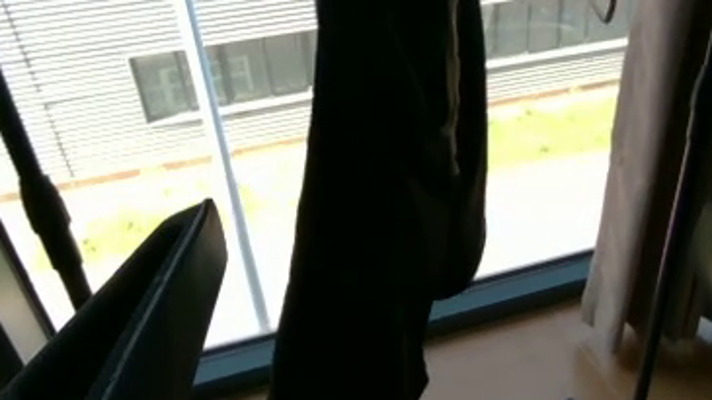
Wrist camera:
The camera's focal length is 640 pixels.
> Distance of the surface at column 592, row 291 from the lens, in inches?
59 in.
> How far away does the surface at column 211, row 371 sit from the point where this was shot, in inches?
59 in.
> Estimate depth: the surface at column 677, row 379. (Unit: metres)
1.35 m.
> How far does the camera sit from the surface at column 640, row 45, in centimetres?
119 cm.
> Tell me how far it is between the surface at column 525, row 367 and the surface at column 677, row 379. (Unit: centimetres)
34 cm.
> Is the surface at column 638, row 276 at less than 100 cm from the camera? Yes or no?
No.
